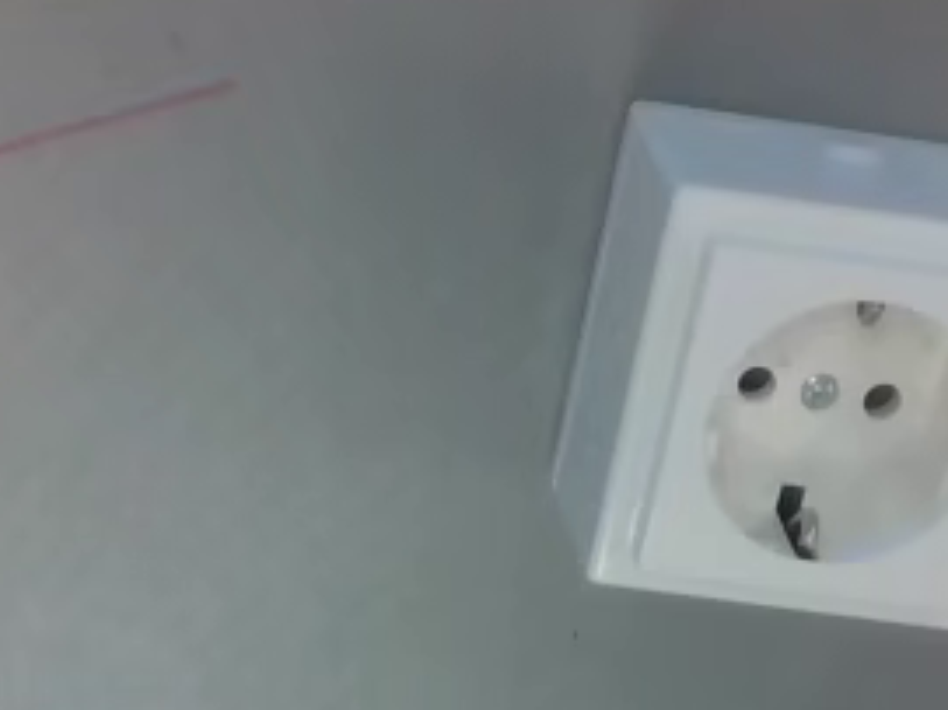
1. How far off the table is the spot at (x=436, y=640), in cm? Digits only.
0.0
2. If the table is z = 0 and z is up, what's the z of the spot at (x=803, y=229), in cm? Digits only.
4.9
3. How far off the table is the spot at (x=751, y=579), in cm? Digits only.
5.2
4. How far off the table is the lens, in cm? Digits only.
33.0
